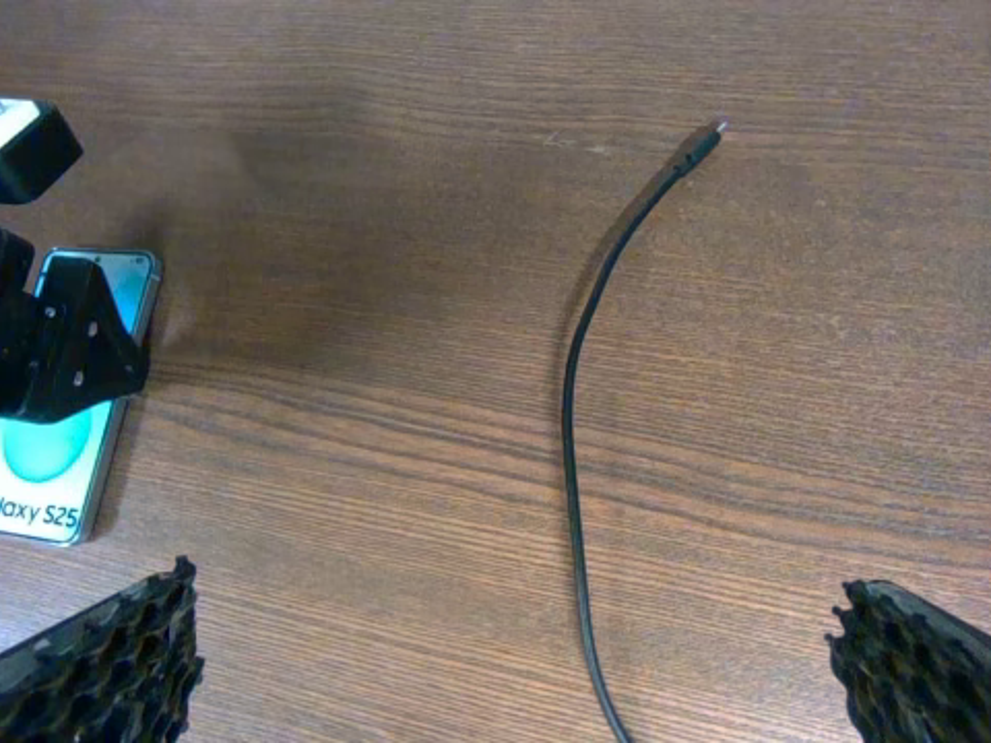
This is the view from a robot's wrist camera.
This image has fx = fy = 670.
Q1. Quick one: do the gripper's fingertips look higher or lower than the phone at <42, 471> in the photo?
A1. Lower.

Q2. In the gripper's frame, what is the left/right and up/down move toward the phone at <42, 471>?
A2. Left 22.9 centimetres, down 10.5 centimetres.

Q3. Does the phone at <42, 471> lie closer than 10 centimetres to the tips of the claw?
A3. No.

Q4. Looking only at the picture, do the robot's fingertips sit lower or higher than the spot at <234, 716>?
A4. Higher.

